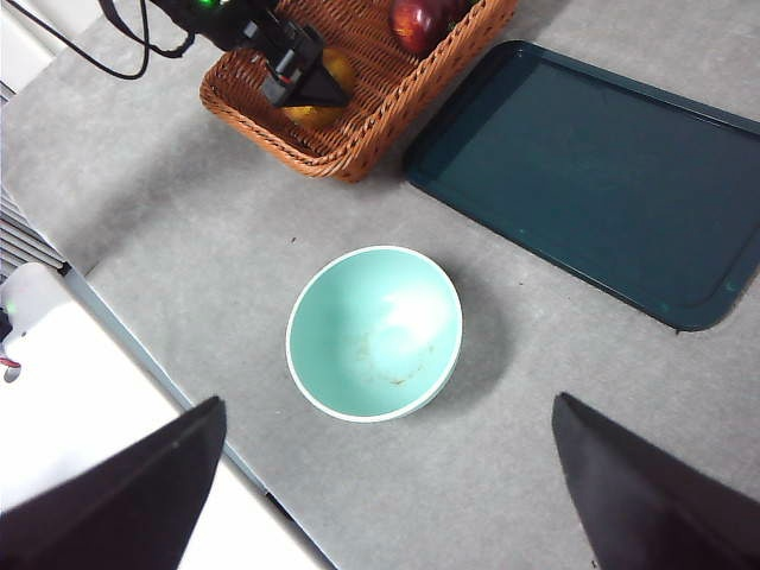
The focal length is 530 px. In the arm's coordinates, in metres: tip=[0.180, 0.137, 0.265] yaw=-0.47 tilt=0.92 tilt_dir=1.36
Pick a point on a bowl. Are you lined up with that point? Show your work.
Bowl: pixel (374, 334)
Spot straight below the gripper: (514, 518)
Offset right in the image ≈ -0.090 m
Offset up in the image ≈ 0.129 m
Image right, in the arm's axes = (cos(yaw), sin(yaw)) = (cos(-0.47), sin(-0.47)) = (0.892, -0.453)
Image up, in the arm's axes = (-sin(yaw), cos(yaw)) = (0.453, 0.892)
Move = offset right × image right + offset up × image up = -0.090 × (0.892, -0.453) + 0.129 × (0.453, 0.892) = (-0.022, 0.156) m
Target = tip + move = (0.180, 0.137) + (-0.022, 0.156) = (0.158, 0.293) m
Length of the move = √((-0.022)² + 0.156²) = 0.158 m
Lined up (within 0.02 m)? 0.158 ≥ 0.02, so no
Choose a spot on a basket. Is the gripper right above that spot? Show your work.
Basket: pixel (358, 107)
Spot straight below the gripper: (514, 518)
Offset right in the image ≈ -0.101 m
Offset up in the image ≈ 0.343 m
Image right, in the arm's axes = (cos(yaw), sin(yaw)) = (cos(-0.47), sin(-0.47)) = (0.892, -0.453)
Image up, in the arm's axes = (-sin(yaw), cos(yaw)) = (0.453, 0.892)
Move = offset right × image right + offset up × image up = -0.101 × (0.892, -0.453) + 0.343 × (0.453, 0.892) = (0.065, 0.352) m
Target = tip + move = (0.180, 0.137) + (0.065, 0.352) = (0.245, 0.489) m
Length of the move = √(0.065² + 0.352²) = 0.358 m
Lined up (within 0.02 m)? 0.358 ≥ 0.02, so no
